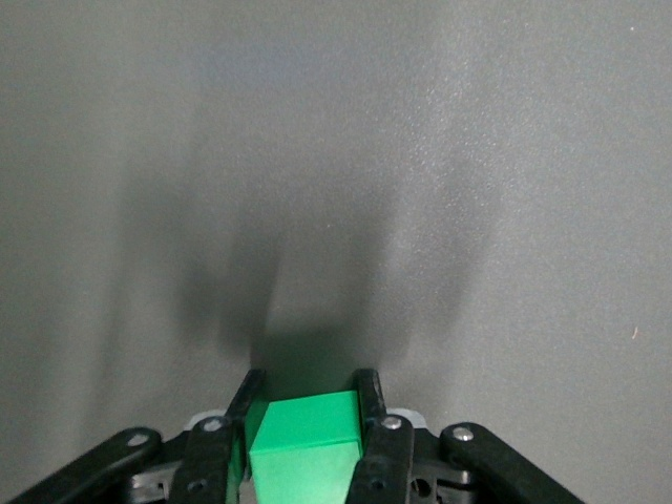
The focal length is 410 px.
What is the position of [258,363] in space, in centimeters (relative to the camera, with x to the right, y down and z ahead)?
(-3.0, 4.0, 15.3)

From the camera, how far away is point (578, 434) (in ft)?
0.50

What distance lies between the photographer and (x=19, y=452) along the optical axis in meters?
0.16

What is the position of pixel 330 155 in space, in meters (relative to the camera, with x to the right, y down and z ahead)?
(-0.003, -0.036, 0.145)

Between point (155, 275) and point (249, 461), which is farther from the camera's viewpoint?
point (155, 275)

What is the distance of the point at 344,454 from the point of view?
0.402 ft

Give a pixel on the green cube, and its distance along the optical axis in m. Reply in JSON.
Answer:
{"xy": [305, 447], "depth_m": 0.122}

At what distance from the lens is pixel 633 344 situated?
147 millimetres

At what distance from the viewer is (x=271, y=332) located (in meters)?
0.15

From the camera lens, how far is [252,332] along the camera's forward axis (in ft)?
0.50

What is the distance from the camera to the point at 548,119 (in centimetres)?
14.0

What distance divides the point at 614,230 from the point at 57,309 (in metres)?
0.21

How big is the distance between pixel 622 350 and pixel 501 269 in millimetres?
54

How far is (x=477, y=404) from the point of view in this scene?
15.2 centimetres

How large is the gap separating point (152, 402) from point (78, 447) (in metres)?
0.04
